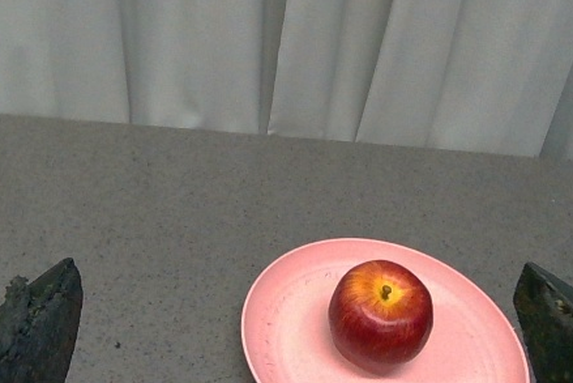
In camera coordinates, the apple has a depth of 15.2 inches.
In reality, the apple is 3.0 inches wide.
